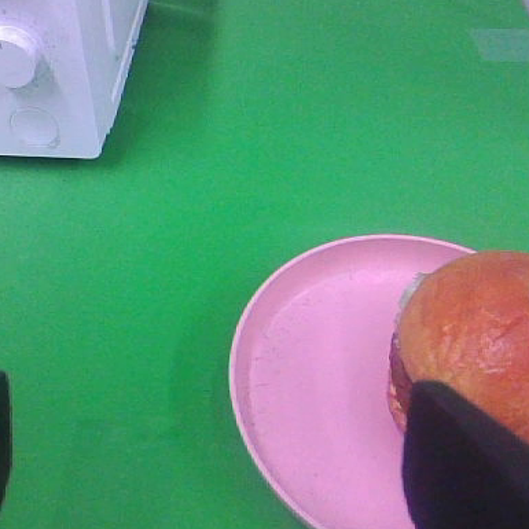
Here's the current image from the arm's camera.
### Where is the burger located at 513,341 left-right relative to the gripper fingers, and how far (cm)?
right by 12.8 centimetres

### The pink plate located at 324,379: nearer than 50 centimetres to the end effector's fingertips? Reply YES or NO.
YES

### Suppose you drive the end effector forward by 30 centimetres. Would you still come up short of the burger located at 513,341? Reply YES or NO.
NO

